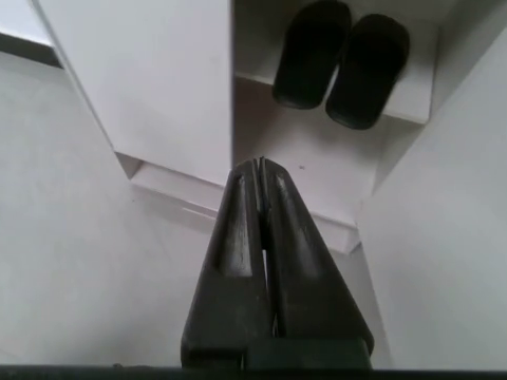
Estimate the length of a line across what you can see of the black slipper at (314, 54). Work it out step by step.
True size: about 8.6 cm
Edge pixels: (284, 44), (337, 62)
Size in pixels = sqrt((337 - 284)^2 + (62 - 44)^2) = 56 px
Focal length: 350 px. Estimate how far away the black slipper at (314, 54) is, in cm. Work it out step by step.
Distance = focal length * true size / size in pixels = 350 * 8.6 / 56 = 53.8 cm
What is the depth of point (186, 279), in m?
0.734
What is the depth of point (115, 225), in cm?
79.7
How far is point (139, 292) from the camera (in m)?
0.720
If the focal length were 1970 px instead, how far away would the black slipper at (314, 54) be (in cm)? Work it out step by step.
Distance = focal length * true size / size in pixels = 1970 * 8.6 / 56 = 302.5 cm
